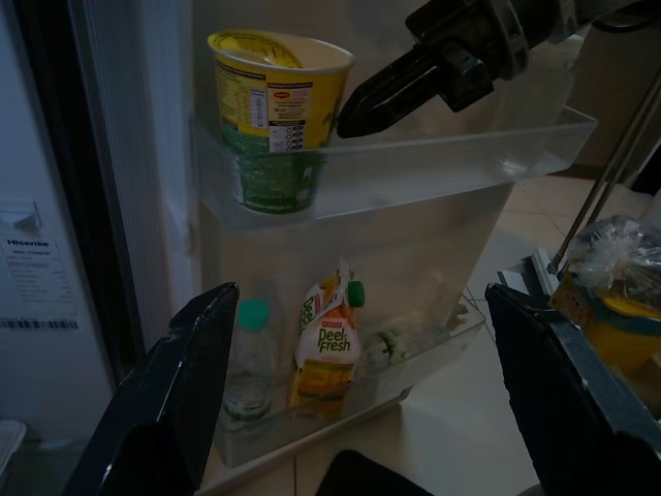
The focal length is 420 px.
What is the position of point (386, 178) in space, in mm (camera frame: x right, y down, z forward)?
(40, -58, 329)

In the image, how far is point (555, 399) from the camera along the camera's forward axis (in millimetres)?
78

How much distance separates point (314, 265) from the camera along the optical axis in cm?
46.8

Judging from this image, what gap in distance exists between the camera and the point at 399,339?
601 mm

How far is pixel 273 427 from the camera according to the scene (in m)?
0.488

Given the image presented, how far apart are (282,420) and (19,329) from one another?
287 millimetres

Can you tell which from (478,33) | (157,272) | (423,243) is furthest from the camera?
(423,243)

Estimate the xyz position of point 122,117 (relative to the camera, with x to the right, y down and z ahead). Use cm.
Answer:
(-15.0, -9.4, 28.8)

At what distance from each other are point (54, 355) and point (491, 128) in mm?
509

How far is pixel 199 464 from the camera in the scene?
3.06 inches

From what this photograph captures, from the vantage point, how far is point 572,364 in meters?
0.076

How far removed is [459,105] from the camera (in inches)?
10.93

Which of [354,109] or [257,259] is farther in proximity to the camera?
[257,259]

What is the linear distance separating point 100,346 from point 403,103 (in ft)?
1.208

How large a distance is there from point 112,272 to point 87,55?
0.181 metres

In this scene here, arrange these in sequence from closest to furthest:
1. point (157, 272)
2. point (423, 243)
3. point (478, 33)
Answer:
point (478, 33)
point (157, 272)
point (423, 243)

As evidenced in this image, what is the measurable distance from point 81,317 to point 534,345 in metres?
0.414

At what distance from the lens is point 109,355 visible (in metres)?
0.424

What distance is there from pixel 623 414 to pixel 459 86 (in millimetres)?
238

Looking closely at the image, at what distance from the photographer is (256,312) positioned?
1.315 ft

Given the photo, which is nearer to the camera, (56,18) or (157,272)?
(56,18)

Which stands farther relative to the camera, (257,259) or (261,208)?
(257,259)

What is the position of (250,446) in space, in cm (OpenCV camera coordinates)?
(-9.9, 22.5, 47.9)
